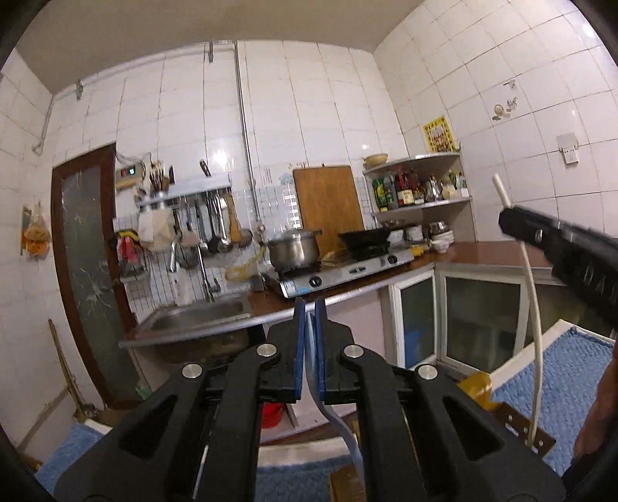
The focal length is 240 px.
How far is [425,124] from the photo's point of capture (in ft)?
5.11

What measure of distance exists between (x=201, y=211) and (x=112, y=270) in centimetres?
73.0

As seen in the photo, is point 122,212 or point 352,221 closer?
point 122,212

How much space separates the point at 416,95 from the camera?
152.8cm

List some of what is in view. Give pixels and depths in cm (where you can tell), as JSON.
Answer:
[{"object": "sink", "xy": [197, 319]}, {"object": "blue mat", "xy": [568, 386]}, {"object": "wall rack", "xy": [185, 197], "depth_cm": 122.8}, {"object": "thin pale utensil handle", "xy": [340, 421]}, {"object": "white utensil", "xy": [537, 328]}, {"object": "pot", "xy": [294, 249], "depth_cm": 108.4}]

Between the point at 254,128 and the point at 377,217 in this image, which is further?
the point at 377,217

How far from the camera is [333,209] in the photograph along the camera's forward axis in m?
1.56

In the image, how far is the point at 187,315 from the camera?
39.08 inches

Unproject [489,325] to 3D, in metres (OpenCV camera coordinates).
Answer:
(0.851, 0.373, 0.837)

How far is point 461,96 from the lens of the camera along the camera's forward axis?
1.15 metres

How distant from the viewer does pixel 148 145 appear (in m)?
1.19

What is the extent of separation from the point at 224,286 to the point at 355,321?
748 millimetres

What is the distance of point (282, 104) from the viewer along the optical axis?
1.48m

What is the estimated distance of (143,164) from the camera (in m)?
1.16

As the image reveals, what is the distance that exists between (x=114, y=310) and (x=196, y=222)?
83.8cm

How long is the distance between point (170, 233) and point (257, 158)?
703 mm

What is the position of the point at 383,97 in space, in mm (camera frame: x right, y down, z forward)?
(680, -1358, 1787)
